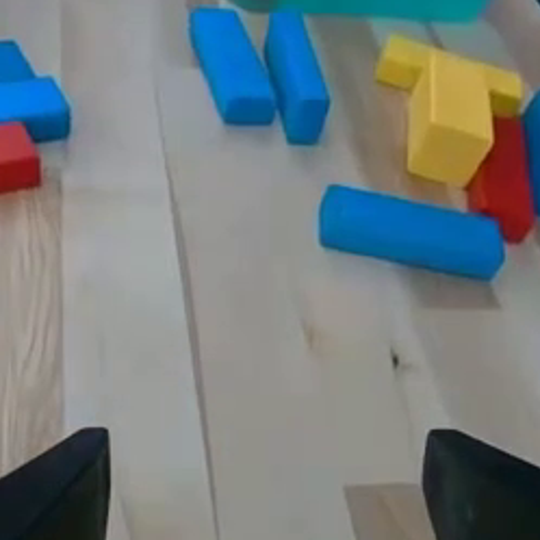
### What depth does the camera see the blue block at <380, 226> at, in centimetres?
Looks like 28.4 centimetres.

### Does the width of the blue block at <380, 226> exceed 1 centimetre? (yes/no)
Yes

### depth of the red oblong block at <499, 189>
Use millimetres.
Estimated at 312 millimetres.

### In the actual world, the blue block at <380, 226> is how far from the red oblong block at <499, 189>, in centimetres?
The distance is about 7.0 centimetres.

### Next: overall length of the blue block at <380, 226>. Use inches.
Around 3.1 inches, longest side.

